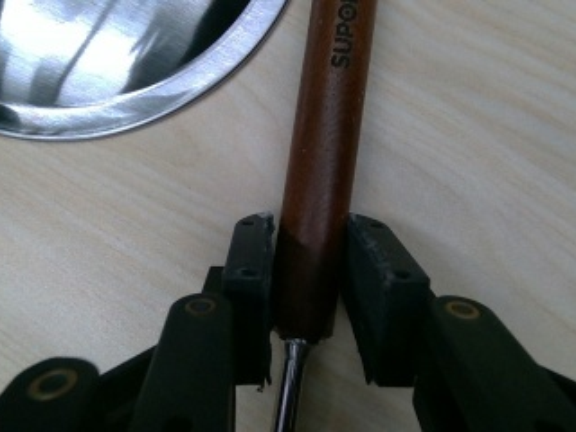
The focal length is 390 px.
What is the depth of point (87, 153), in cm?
11.9
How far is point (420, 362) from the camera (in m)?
0.070
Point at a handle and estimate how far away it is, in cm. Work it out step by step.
Position in the image: (324, 180)
Endpoints: (282, 210), (346, 218)
Apparent span = sqrt((346 - 282)^2 + (218 - 210)^2) = 64 px
Physical span: about 1.5 cm
Depth = focal length * physical span / apparent span = 390 * 1.5 / 64 = 9.1 cm
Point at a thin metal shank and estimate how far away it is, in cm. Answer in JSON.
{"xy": [292, 386], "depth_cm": 8.5}
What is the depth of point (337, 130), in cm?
8.6
